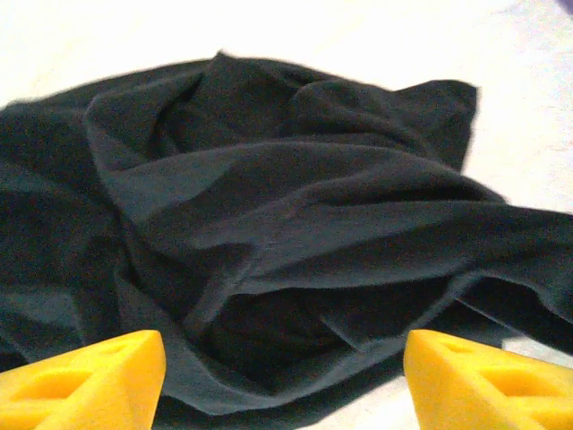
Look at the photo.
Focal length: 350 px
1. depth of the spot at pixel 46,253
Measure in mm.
196 mm
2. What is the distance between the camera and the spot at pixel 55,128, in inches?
8.3 in
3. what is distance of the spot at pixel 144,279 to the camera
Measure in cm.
18.4 cm
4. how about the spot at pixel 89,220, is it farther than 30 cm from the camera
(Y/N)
N
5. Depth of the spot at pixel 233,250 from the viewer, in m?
0.160 m
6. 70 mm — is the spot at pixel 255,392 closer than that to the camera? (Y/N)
N
